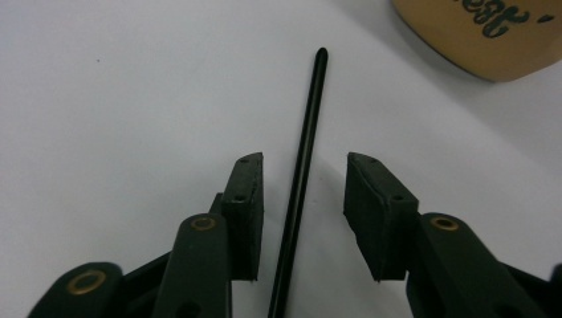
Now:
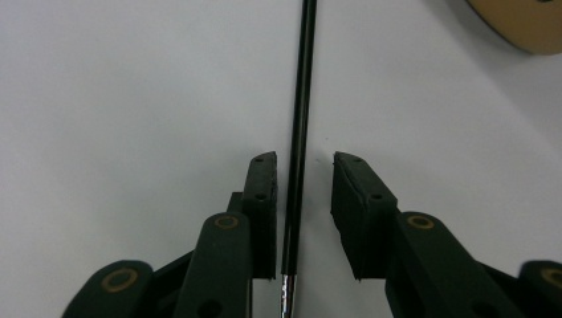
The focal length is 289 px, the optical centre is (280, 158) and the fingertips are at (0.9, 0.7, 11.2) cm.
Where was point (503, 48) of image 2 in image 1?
[467, 79]
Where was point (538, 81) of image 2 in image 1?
[506, 105]
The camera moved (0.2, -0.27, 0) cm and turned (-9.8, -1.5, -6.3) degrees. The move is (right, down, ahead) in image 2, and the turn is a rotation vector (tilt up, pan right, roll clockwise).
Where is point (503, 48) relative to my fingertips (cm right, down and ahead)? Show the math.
Same point in image 1: (467, 79)
Lens distortion: small
With the camera's turn undone = (467, 79) rotated by (9.8, 1.5, 6.3) degrees = (500, 45)
Parallax in x = 500 - 503 = -3 px, too small to triangulate
Depth ~ 12.1 cm
Right of the camera = (x - centre x) * depth / focal length = (503 - 280) * 12.1 / 289 = 9.3 cm
Down from the camera = (y - centre y) * depth / focal length = (48 - 158) * 12.1 / 289 = -4.6 cm
From the fingertips = (right, down, depth) - fingertips = (9.3, -4.6, 12.1) - (0.9, 0.7, 11.2) = (8.4, -5.3, 0.9) cm
Is that point where the fingertips would close? no
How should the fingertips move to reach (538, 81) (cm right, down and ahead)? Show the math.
Same point in image 1: (506, 105)
Lens distortion: small
With the camera's turn undone = (506, 105) rotated by (9.8, 1.5, 6.3) degrees = (536, 78)
Parallax in y = 78 - 81 = -3 px, too small to triangulate
Depth ~ 12.1 cm
Right of the camera = (x - centre x) * depth / focal length = (538 - 280) * 12.1 / 289 = 10.8 cm
Down from the camera = (y - centre y) * depth / focal length = (81 - 158) * 12.1 / 289 = -3.2 cm
From the fingertips = (right, down, depth) - fingertips = (10.8, -3.2, 12.1) - (0.9, 0.7, 11.2) = (9.9, -3.9, 0.9) cm
Is that point where the fingertips would close? no
